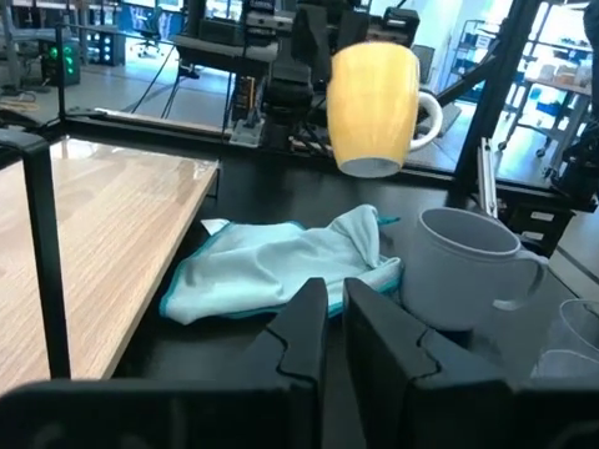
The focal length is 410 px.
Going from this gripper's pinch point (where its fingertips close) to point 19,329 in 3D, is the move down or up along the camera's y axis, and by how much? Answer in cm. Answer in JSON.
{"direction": "down", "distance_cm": 4.1}

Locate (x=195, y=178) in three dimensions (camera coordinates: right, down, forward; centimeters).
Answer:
(-12.4, -5.4, 48.1)

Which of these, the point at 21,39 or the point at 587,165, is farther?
the point at 21,39

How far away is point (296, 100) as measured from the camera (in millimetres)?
689

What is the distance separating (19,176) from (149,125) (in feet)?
1.25

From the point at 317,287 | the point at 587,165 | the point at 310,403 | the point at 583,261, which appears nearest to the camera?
the point at 310,403

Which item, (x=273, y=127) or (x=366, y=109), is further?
(x=273, y=127)

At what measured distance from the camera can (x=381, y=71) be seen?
13.62 inches

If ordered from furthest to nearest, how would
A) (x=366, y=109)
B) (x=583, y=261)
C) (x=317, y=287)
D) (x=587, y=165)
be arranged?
(x=583, y=261), (x=587, y=165), (x=366, y=109), (x=317, y=287)

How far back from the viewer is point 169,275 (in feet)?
1.23

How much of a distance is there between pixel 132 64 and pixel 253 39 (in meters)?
4.59

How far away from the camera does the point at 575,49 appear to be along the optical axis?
374.8cm

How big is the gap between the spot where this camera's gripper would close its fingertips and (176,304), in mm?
230

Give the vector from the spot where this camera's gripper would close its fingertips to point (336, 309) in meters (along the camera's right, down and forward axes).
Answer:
(0.022, 0.054, 0.241)

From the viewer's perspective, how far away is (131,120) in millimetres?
755

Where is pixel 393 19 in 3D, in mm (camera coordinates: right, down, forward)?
(97, -212, 418)

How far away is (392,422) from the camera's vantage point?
6.8 centimetres

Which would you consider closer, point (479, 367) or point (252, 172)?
point (479, 367)

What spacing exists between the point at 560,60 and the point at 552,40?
266 millimetres

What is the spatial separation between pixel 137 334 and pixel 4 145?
8.55 inches

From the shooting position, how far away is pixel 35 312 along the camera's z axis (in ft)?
0.81

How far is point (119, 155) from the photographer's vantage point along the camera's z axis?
50.7cm

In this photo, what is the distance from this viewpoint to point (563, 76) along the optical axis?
3.83m

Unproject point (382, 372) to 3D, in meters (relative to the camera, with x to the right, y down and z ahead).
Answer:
(0.015, 0.027, 0.073)

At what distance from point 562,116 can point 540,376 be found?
4.40 meters

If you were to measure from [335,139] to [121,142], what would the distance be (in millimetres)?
470

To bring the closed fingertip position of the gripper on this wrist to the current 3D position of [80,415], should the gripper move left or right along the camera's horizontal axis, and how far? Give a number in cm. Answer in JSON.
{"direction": "left", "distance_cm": 3.0}
